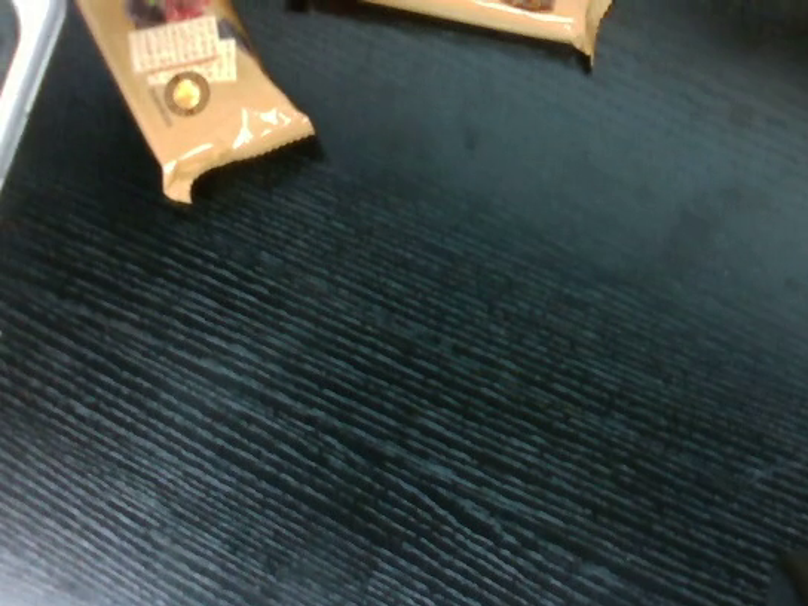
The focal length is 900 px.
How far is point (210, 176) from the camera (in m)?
0.375
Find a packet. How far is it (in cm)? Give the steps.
Position in the image: (202, 100)
Opposite edges: (129, 104), (248, 44)
Size in pixels = √((248 − 129)² + (104 − 44)²) = 133 px
Physical size ≈ 5.4 cm
Distance from the camera = focal length × physical size / size in pixels = 900 × 5.4 / 133 = 36.5 cm
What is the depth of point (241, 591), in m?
0.354
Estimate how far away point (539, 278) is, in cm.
36.3
